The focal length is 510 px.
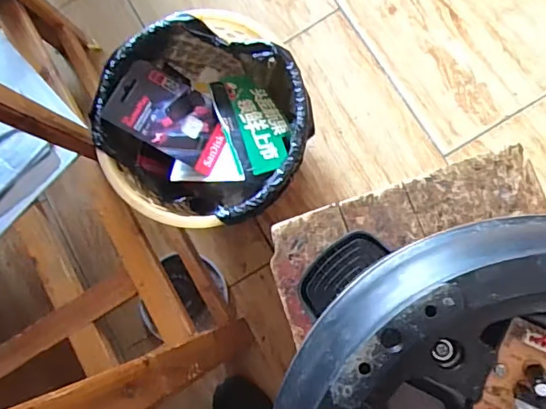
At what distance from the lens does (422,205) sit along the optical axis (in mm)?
419

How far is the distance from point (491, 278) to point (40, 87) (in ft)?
2.159

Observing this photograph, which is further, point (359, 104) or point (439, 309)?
point (359, 104)

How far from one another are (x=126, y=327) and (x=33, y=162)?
0.308m

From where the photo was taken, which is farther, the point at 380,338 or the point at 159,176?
the point at 159,176

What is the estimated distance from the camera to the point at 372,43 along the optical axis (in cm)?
83.9

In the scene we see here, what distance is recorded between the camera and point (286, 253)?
1.427 ft

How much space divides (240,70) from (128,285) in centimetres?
33.2

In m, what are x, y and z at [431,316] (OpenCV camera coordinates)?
(0.065, 0.046, 0.209)

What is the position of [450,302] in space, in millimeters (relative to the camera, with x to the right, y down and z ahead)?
(72, 40, 209)

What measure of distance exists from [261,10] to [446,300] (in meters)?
0.771

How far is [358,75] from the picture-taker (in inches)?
32.90

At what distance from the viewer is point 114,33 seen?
0.897 m

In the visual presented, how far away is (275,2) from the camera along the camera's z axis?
878 mm

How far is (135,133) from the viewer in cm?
63.2

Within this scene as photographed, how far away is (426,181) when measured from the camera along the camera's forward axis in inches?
16.60

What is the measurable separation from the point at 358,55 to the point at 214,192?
13.50 inches

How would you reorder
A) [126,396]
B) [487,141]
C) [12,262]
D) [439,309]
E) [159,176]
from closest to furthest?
1. [439,309]
2. [126,396]
3. [159,176]
4. [487,141]
5. [12,262]

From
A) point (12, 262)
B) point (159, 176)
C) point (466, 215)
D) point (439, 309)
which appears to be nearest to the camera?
point (439, 309)

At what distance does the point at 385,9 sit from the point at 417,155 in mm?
252

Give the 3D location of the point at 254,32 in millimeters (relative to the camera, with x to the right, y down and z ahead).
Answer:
(-22, -211, 624)

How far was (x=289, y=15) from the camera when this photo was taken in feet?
2.852

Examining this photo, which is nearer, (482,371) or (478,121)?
(482,371)
